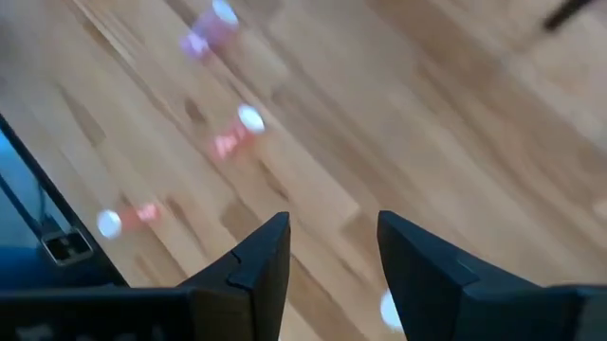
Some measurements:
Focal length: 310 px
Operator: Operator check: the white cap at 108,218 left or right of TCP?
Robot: left
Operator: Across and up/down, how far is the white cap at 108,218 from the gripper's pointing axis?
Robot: 28.3 cm to the left, 14.9 cm down
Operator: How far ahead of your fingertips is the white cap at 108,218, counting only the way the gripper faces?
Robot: ~26.7 cm
